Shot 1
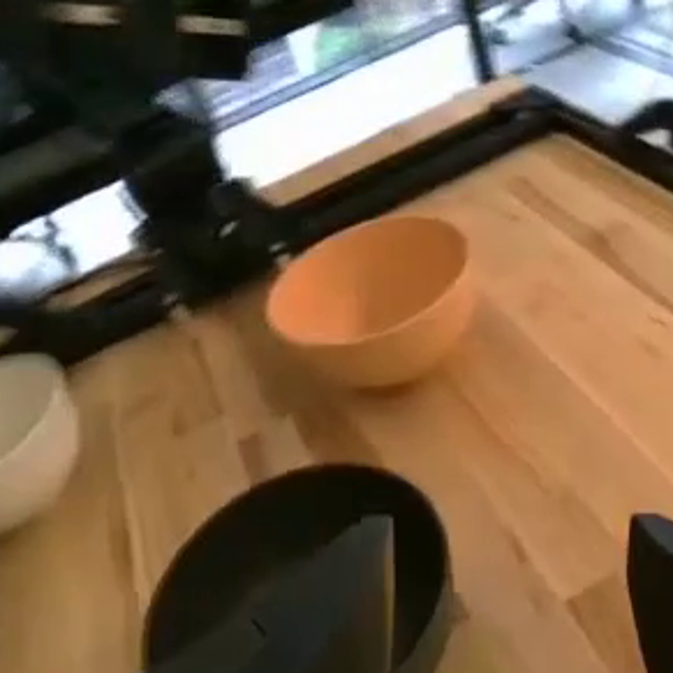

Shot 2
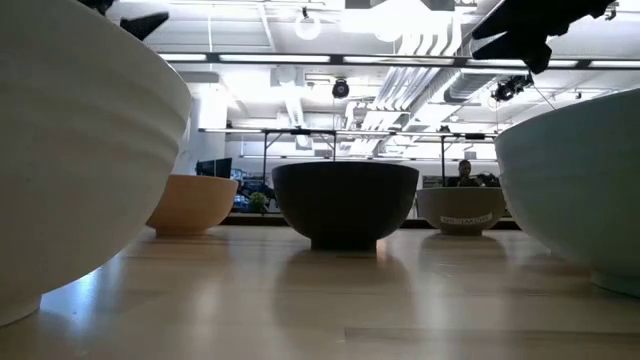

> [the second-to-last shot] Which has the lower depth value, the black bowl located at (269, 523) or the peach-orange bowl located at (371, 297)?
black bowl
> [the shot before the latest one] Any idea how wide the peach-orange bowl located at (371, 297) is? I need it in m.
0.148
